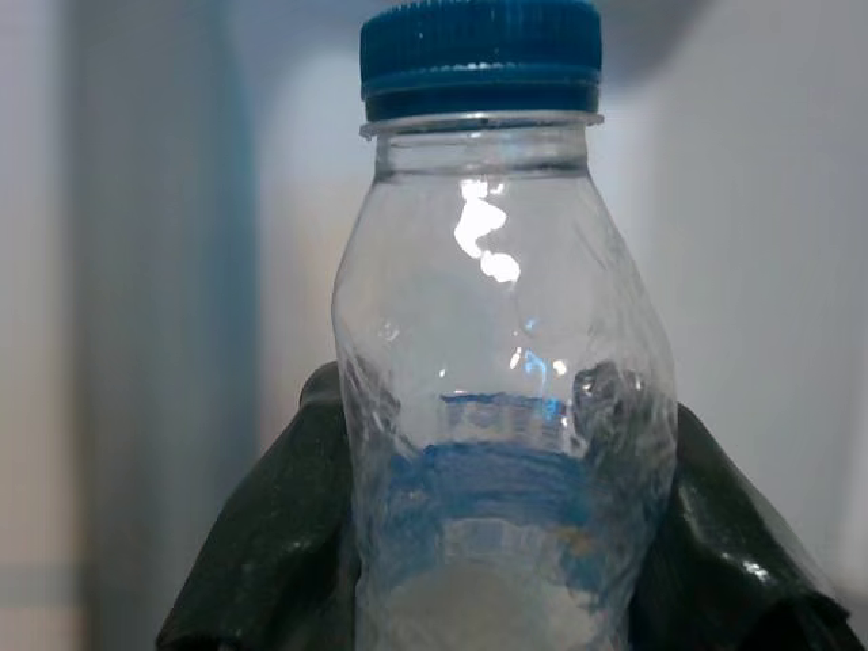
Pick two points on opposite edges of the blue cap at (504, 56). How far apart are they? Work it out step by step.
Actual size ≈ 2.7 cm
Opposite edges: (361, 62), (601, 52)
Size in pixels = √((601 − 361)² + (62 − 52)²) = 240 px
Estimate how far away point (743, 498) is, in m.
0.061
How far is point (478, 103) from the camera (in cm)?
6.0
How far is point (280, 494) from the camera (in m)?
0.063
